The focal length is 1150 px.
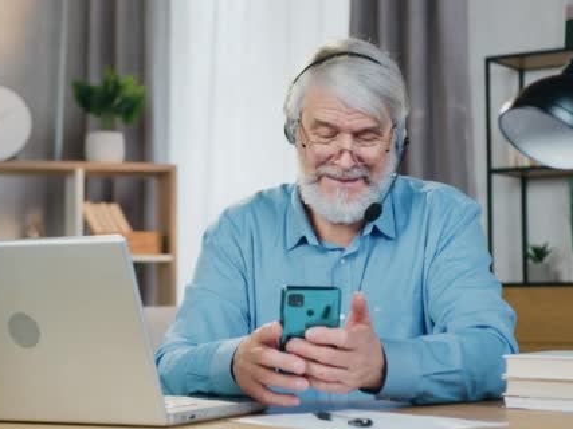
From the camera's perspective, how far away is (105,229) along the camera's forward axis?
15.4ft

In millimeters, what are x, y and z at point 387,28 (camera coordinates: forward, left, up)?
(4287, -375, 693)

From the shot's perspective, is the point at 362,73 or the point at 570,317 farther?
the point at 570,317

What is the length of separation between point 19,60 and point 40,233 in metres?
0.78

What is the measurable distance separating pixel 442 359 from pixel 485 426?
391 millimetres

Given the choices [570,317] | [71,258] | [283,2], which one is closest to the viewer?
[71,258]

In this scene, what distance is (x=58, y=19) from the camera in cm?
526

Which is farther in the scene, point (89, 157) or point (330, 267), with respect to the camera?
point (89, 157)

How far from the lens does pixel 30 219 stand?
5088 mm

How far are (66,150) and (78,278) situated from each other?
147 inches

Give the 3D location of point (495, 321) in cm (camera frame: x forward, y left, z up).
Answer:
(200, -37, -19)

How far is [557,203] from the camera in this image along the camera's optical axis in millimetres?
4214

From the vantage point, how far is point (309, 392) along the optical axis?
7.05 ft

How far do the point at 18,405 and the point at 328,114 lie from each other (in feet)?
2.91

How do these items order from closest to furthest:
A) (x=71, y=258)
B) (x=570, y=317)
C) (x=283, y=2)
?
1. (x=71, y=258)
2. (x=570, y=317)
3. (x=283, y=2)

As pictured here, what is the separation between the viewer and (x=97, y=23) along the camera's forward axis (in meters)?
5.11

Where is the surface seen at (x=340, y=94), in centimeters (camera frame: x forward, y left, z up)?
(222, -10, 23)

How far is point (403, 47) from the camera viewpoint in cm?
432

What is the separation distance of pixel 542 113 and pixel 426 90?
2796mm

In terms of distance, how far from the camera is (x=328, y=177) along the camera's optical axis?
2.26m

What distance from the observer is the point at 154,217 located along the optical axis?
16.3 feet

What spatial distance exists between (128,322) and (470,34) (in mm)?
3179

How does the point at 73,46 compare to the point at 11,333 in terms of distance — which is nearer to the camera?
the point at 11,333
